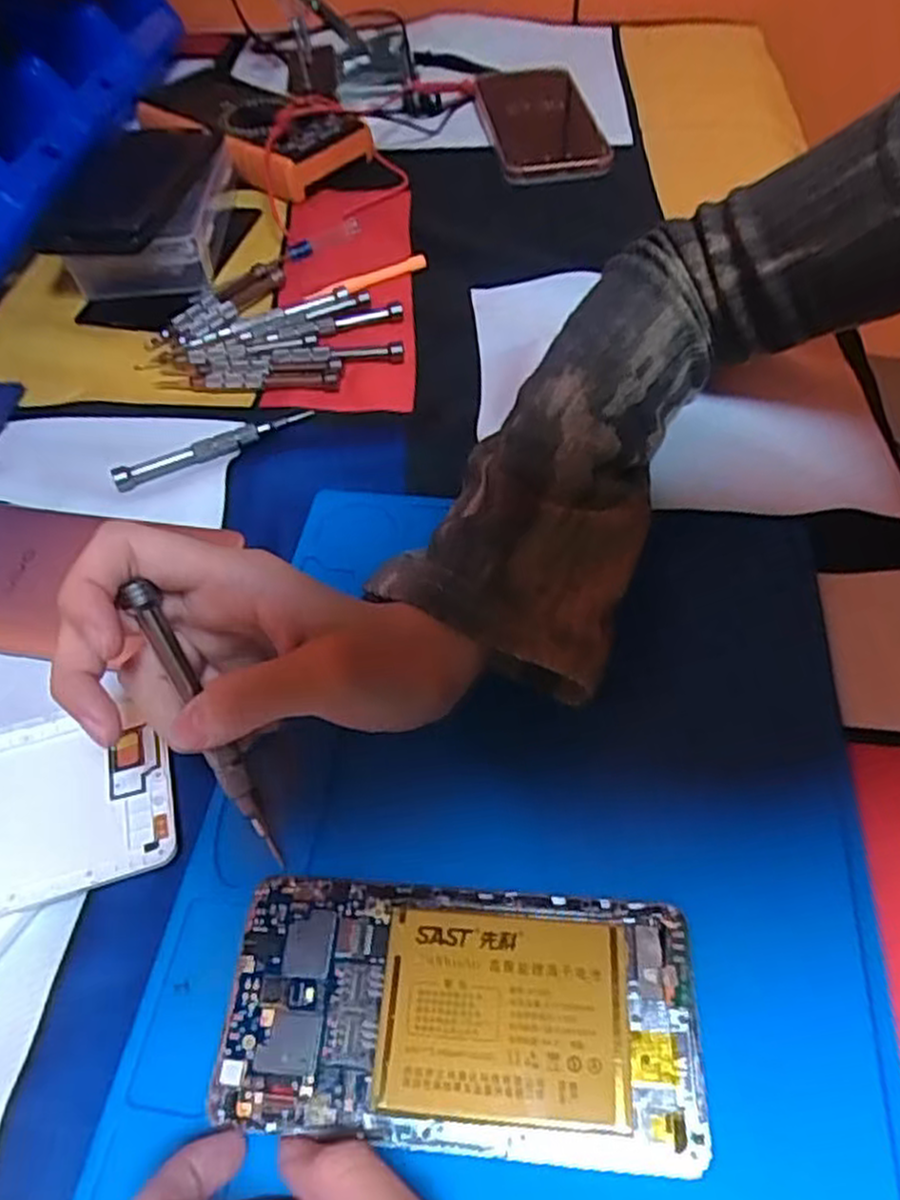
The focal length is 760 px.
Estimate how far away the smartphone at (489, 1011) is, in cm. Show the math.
Opposite edges: (229, 998), (699, 1046)
Actual span parallel to the image plane ≈ 14.4 cm
Span in pixels = sqrt((699 - 229)^2 + (1046 - 998)^2) = 472 px
Distance = focal length * actual span / span in pixels = 760 * 14.4 / 472 = 23.2 cm
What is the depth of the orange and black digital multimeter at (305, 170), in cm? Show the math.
Opposite edges: (230, 160), (374, 148)
Actual span parallel to the image plane ≈ 10.4 cm
Span in pixels = sqrt((374 - 230)^2 + (160 - 148)^2) = 144 px
Distance = focal length * actual span / span in pixels = 760 * 10.4 / 144 = 54.9 cm
